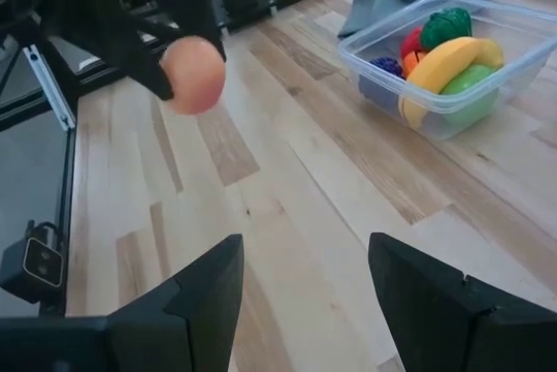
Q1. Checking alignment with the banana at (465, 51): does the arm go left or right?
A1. right

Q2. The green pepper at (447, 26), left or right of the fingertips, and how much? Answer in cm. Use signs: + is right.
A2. 16.2

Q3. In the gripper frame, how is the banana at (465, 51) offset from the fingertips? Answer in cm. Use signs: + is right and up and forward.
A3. (17.0, 6.6, 24.6)

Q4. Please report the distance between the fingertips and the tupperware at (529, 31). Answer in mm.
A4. 377

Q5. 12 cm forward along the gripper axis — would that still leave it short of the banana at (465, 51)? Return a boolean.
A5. True

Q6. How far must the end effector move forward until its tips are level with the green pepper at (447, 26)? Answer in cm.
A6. 27.6

